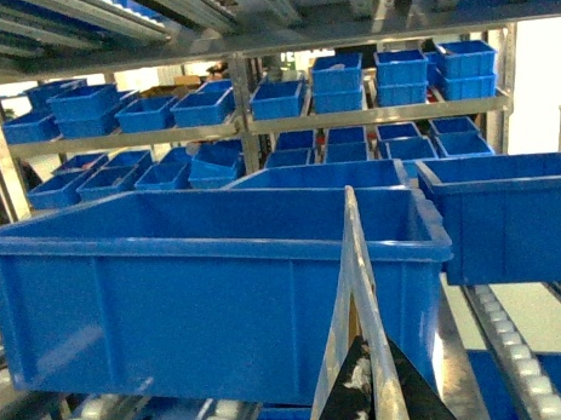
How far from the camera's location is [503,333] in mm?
595

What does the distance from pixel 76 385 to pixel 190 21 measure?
76.3cm

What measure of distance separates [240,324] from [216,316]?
0.97 inches

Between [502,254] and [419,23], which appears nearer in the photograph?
[502,254]

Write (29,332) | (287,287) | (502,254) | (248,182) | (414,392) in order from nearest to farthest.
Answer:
(414,392), (287,287), (29,332), (502,254), (248,182)

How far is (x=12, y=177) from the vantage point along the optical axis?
45.02 inches

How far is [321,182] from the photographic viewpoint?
3.383 feet

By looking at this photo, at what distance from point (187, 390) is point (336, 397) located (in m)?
0.457

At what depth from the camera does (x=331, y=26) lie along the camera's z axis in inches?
39.32

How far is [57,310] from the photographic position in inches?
19.80

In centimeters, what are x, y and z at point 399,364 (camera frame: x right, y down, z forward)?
(2.0, 2.7, 8.1)

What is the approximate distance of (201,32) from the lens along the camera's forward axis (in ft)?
3.479

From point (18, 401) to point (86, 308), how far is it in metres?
0.159

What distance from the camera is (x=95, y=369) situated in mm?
509

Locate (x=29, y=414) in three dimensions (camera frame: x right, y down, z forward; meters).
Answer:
(-0.274, 0.226, 0.545)

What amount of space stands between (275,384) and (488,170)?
2.561ft

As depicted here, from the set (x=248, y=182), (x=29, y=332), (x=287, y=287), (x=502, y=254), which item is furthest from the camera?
(x=248, y=182)

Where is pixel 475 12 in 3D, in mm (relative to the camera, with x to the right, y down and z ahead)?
(376, -381, 927)

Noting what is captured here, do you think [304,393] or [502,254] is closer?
[304,393]

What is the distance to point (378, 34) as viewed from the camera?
0.981m

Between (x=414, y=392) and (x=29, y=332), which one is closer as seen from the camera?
(x=414, y=392)

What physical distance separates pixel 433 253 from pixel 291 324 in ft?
0.468

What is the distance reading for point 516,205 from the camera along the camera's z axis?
2.295 feet
